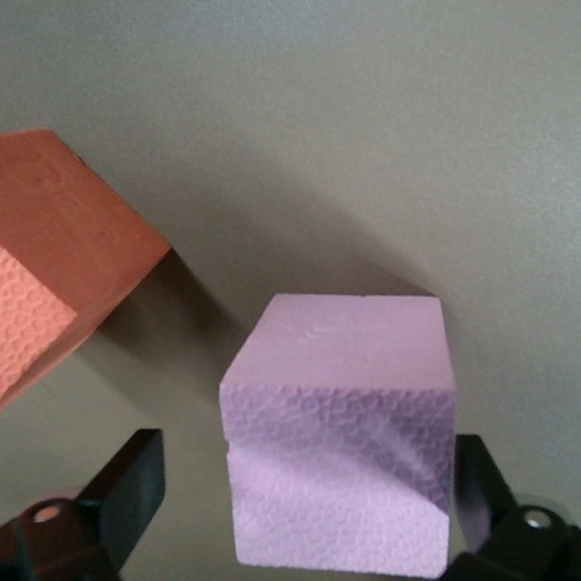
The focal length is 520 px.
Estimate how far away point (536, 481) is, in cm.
20.2
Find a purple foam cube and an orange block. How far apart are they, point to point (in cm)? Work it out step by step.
Purple foam cube: pixel (339, 387), depth ≈ 12.7 cm
Orange block: pixel (28, 249), depth ≈ 13.4 cm
Gap across the image ≈ 8.8 cm
Depth gap = 13.4 − 12.7 = 0.7 cm
Total distance = √(gap across the image² + depth gap²) = √(8.8² + 0.7²) = 8.8 cm
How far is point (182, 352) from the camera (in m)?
0.20
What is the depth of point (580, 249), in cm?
17.3
